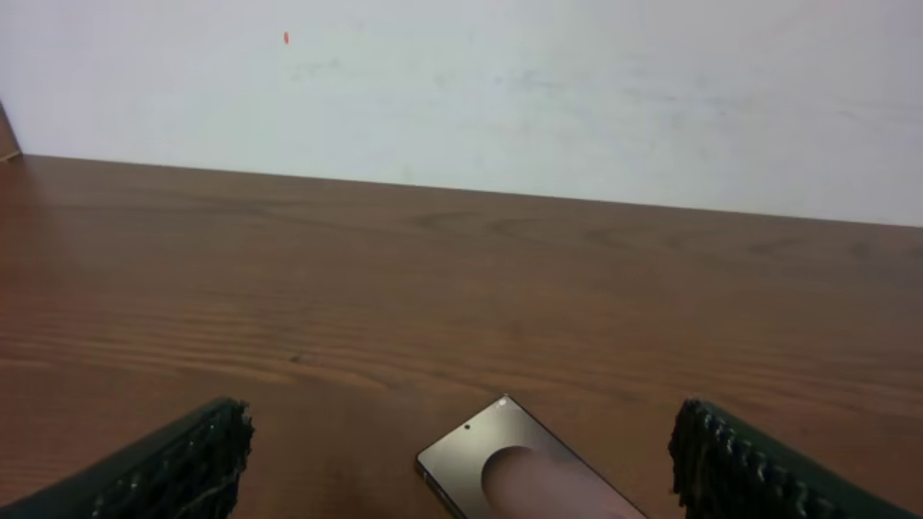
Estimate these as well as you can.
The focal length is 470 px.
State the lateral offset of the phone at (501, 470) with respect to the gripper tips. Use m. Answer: About 0.021 metres right, I think.
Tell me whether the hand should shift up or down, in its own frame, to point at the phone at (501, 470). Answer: It's down.
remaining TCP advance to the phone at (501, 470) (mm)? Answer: I'd say 116 millimetres.
